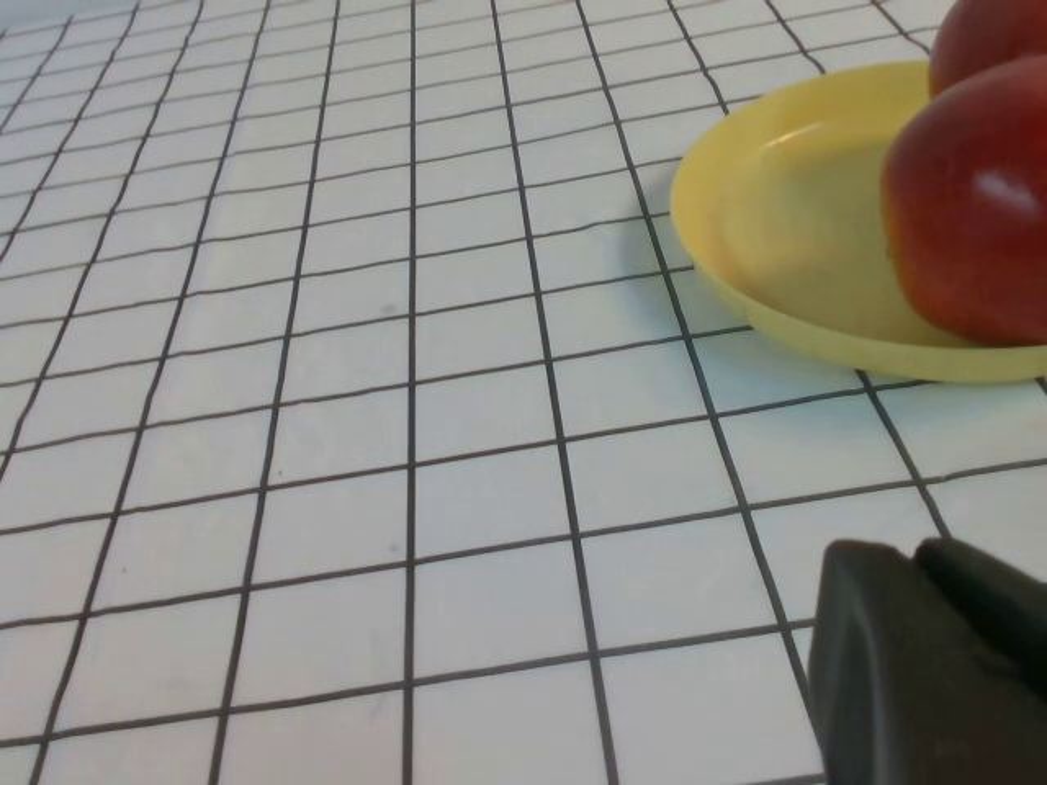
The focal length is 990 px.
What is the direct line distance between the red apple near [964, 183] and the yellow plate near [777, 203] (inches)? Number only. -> 4.7
